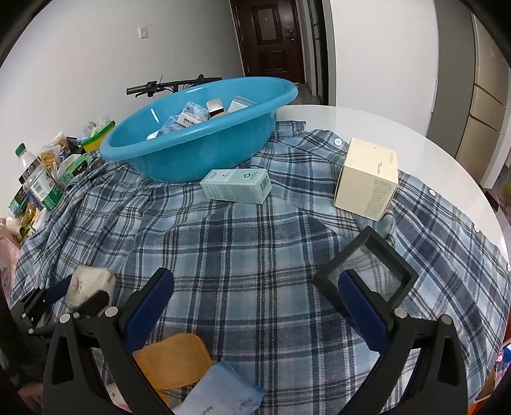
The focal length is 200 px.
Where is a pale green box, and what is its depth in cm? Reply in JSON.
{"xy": [236, 185], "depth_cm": 20.1}
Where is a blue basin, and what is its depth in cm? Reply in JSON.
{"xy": [198, 134], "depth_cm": 17.0}
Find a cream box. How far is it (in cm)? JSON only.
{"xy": [367, 179], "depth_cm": 15.4}
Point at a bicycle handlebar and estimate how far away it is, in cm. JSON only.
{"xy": [172, 85], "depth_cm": 73.7}
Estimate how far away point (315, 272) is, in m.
0.157
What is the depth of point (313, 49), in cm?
210.1
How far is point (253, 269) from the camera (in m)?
0.172
